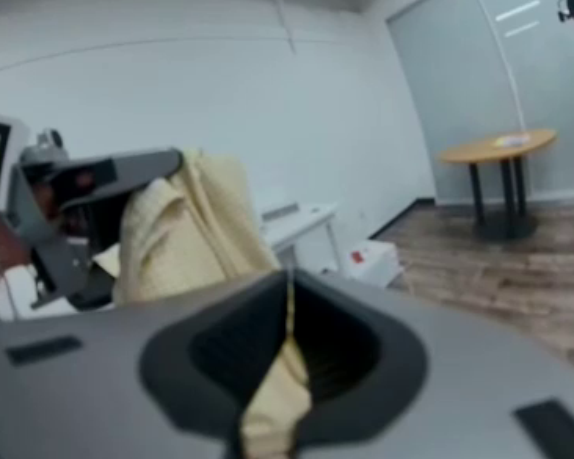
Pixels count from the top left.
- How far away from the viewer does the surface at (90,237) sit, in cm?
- It's about 19.0 centimetres away.
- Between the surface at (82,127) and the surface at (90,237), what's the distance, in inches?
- About 56.7 inches apart.
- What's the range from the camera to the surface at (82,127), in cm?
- The depth is 104.4 centimetres.
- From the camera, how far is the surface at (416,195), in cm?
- Its depth is about 279.2 centimetres.
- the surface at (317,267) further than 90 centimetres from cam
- yes
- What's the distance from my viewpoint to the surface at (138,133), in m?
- Somewhere near 1.221 metres.
